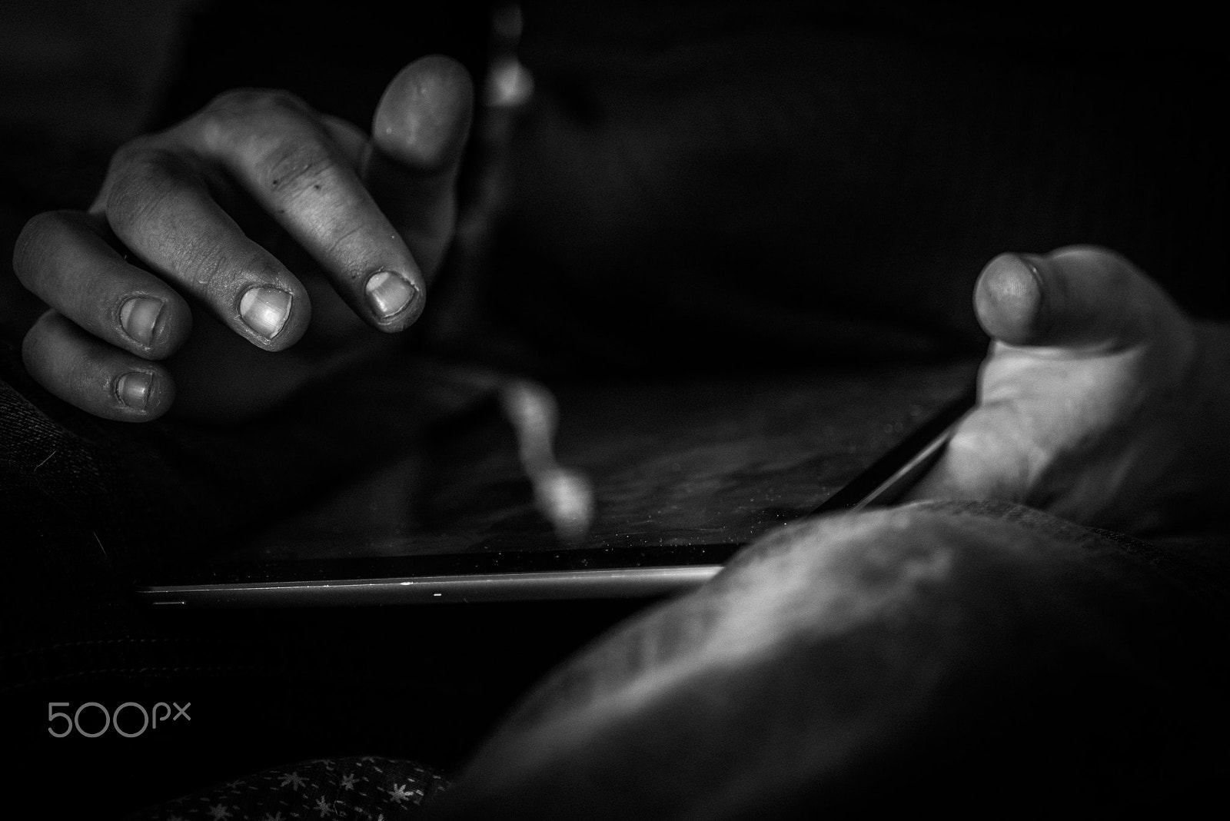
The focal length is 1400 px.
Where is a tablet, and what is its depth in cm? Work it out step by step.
Location: (590, 492)
Edges: (135, 590), (972, 400)
Size in the image = √((972 − 135)² + (590 − 400)²) = 858 px
Actual size ≈ 18.5 cm
Depth = focal length × actual size ÷ size in the image = 1400 × 18.5 ÷ 858 = 30.2 cm
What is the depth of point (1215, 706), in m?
0.214
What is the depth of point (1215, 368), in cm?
39.4
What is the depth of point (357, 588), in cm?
25.6
